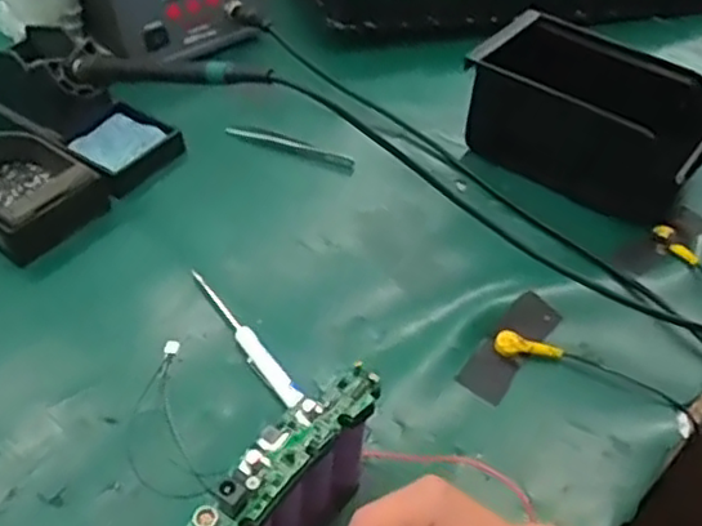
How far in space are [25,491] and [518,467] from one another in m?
0.262

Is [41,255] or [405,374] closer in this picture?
[405,374]

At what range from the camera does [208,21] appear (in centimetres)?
68.0

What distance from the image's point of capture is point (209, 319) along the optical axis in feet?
1.621

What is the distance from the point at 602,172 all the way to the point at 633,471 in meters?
0.211

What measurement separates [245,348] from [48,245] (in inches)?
6.21

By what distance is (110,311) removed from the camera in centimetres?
49.3

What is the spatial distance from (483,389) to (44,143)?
35.6 centimetres

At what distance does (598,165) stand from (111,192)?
342mm

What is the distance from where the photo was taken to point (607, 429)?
44.8 centimetres

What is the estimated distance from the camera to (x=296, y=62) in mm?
643

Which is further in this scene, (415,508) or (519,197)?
(519,197)

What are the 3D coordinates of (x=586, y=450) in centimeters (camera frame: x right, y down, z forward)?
(13.2, 10.5, 44.0)

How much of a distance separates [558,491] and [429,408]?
83 millimetres

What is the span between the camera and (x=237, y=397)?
1.488 feet

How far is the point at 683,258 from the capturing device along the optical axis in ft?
1.755

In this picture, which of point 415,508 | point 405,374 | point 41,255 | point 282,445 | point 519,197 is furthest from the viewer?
point 519,197

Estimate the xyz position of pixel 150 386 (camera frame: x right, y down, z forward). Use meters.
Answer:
(-0.116, 0.071, 0.454)

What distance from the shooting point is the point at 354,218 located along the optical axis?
557 millimetres

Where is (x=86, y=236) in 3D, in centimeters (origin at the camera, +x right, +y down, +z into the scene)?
(-18.0, -1.8, 53.7)

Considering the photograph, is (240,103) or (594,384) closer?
(594,384)

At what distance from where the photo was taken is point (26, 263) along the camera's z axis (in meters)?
0.518

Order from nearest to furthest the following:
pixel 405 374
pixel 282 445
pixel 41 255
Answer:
pixel 282 445 → pixel 405 374 → pixel 41 255
